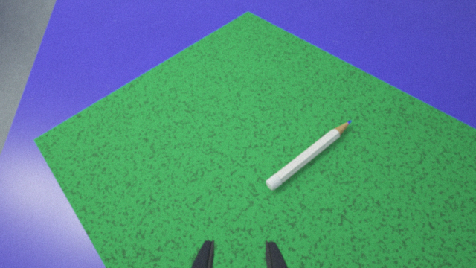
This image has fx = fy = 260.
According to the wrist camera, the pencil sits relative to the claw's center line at 1.5 centimetres up.
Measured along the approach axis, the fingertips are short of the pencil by 10.9 centimetres.
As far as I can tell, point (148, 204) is 24.9 centimetres from the camera.
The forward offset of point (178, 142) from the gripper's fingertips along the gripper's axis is 14.1 centimetres.
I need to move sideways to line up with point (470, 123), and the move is 24.2 centimetres to the right.
